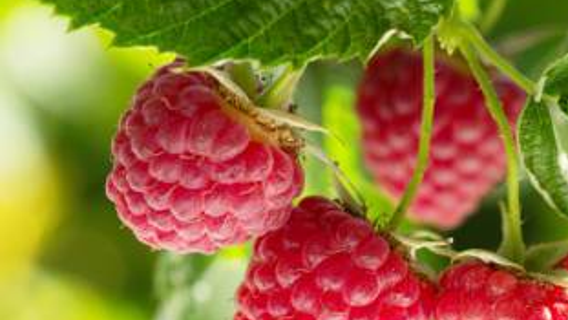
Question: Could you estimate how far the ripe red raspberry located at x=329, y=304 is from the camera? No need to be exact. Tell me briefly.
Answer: That's 23 centimeters.

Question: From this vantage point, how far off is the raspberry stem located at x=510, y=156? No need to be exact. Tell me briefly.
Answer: 23 centimeters from the camera.

